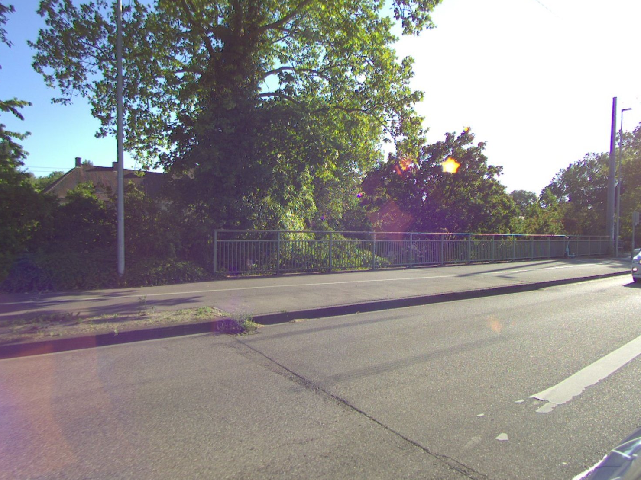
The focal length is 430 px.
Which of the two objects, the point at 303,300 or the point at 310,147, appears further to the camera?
the point at 310,147

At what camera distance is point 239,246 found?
1289cm

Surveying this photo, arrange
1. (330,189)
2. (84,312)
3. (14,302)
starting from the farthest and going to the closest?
(330,189)
(14,302)
(84,312)

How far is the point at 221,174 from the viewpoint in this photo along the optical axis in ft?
40.2

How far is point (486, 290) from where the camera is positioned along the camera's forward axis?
38.2 feet

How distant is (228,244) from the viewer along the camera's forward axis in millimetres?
12287

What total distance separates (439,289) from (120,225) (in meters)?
9.05

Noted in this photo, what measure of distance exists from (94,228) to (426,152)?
2809cm

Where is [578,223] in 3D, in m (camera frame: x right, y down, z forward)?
(16.78, -1.05, 29.88)

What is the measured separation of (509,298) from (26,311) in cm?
1025

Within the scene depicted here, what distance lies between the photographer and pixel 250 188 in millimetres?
14989

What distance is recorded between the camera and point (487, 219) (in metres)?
28.3

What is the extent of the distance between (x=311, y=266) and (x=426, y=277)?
3522mm

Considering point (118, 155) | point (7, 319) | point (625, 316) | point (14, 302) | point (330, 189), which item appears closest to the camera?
point (7, 319)

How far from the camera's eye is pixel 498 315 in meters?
8.47

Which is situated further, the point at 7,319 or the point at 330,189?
the point at 330,189

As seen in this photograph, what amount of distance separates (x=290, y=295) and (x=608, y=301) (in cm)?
715

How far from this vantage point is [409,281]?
11906 millimetres

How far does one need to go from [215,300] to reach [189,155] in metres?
5.69

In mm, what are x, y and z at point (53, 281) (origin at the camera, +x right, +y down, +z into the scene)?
(-5904, 885, 9017)

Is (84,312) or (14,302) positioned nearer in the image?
(84,312)

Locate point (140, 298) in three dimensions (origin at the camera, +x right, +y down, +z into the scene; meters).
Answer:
(-3.61, 1.12, 8.30)

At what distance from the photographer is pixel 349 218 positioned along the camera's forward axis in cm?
4388
